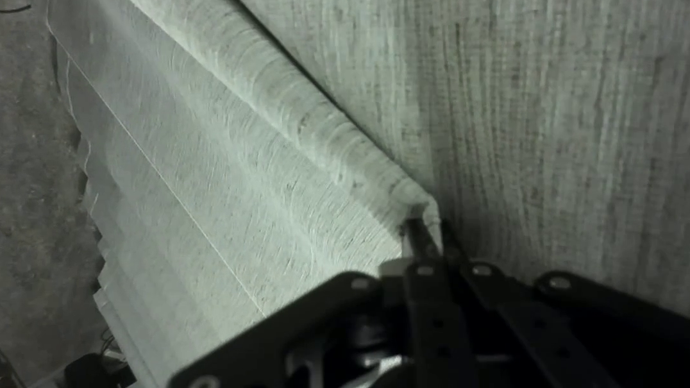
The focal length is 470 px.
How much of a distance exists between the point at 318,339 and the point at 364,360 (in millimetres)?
26

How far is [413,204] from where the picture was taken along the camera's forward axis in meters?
0.17

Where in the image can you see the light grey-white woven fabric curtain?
[310,131]

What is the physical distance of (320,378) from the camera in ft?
0.36

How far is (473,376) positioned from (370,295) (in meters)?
0.04

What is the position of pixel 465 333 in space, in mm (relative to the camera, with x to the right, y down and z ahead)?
(24, 28, 95)

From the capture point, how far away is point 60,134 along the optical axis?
1.84 m

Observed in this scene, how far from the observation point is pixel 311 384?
0.11 metres

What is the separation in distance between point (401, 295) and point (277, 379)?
0.04 m

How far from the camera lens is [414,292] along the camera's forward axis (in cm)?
11.6

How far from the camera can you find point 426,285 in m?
0.12

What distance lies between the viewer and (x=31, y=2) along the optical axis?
144.7 cm

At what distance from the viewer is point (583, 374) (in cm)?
8.2

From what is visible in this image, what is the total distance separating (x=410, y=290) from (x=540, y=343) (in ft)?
0.11

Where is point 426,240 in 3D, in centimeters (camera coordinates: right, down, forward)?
(2.5, 1.5, 14.7)

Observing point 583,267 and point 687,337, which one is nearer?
point 687,337

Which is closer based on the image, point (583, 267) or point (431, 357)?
point (431, 357)
